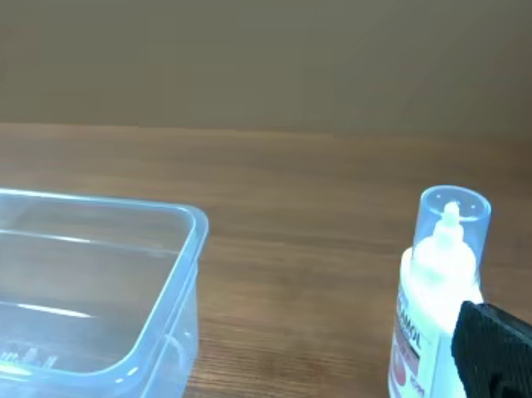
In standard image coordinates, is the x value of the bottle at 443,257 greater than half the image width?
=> yes
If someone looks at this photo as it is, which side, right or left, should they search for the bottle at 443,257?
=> right
